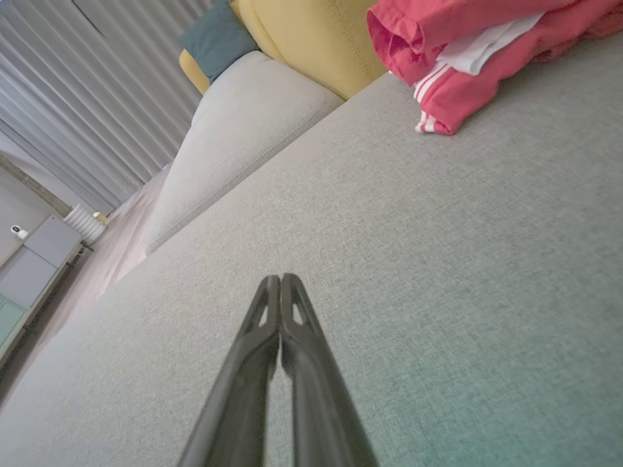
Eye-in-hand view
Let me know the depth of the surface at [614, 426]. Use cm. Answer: About 11 cm.
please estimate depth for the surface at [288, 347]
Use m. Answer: Looks like 0.08 m.
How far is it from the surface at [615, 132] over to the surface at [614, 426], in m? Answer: Roughly 0.14 m in a straight line.
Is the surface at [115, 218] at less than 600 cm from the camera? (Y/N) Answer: Y
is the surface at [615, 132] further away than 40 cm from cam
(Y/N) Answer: N
